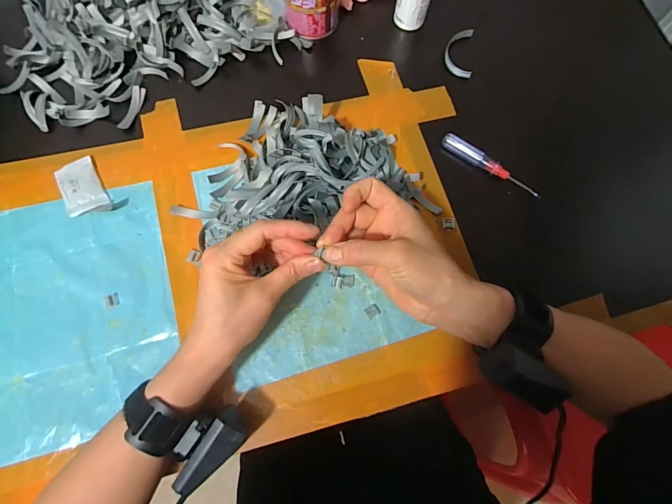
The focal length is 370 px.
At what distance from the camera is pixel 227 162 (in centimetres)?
41.8

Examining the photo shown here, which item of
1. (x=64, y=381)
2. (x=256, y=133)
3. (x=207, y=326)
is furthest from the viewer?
(x=256, y=133)

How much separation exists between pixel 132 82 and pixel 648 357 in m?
0.594

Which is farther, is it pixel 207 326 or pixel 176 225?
pixel 176 225

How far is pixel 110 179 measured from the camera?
40.5 cm

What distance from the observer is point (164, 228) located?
0.390 m

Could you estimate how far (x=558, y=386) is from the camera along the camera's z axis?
284 mm

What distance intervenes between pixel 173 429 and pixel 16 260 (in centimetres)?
25.5

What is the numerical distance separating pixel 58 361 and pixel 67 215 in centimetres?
14.6

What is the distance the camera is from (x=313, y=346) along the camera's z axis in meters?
0.363

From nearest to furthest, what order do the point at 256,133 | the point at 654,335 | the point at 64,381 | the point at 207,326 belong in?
the point at 207,326, the point at 64,381, the point at 256,133, the point at 654,335

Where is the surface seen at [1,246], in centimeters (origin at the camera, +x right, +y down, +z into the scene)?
(-34.2, -0.6, 38.2)

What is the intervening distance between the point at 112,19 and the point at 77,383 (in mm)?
418

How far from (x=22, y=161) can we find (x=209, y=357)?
1.082 ft

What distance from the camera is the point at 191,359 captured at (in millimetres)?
288

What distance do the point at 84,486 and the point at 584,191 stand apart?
0.671 metres

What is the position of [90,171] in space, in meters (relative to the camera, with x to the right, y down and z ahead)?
(-0.266, -0.087, 0.406)

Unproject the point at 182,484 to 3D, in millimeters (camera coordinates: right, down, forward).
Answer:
(-124, 188, 303)

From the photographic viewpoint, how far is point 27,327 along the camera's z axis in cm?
35.7

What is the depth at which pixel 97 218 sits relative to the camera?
39.1cm

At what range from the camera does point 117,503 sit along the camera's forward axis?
0.273 m

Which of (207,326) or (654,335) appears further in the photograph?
(654,335)

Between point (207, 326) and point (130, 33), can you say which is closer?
point (207, 326)
